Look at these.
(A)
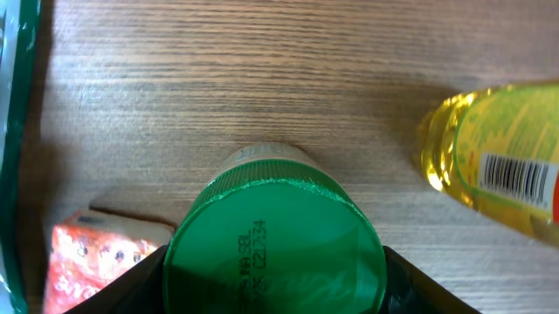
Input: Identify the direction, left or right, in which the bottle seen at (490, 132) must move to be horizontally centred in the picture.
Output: left
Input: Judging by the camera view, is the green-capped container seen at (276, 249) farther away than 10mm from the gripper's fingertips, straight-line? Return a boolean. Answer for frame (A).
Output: True
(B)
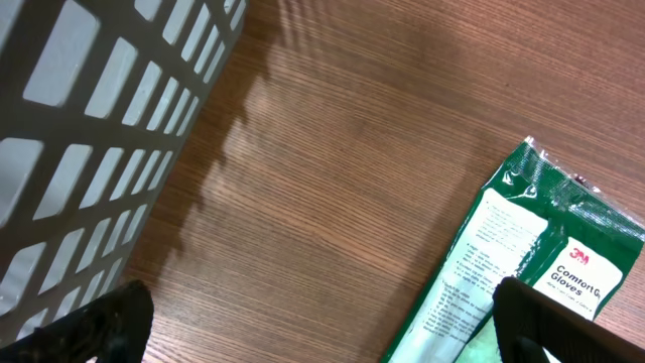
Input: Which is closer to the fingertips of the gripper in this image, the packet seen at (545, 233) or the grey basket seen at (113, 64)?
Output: grey basket
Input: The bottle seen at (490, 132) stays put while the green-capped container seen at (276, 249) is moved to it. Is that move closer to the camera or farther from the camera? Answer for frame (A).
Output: farther
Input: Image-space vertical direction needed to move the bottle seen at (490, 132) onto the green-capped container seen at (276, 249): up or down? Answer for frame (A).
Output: down
